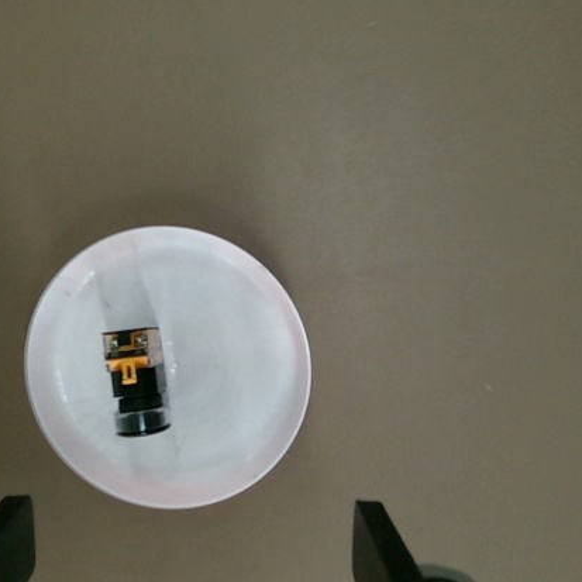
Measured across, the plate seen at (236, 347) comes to 18.8 cm.
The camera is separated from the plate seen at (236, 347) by 36.1 cm.
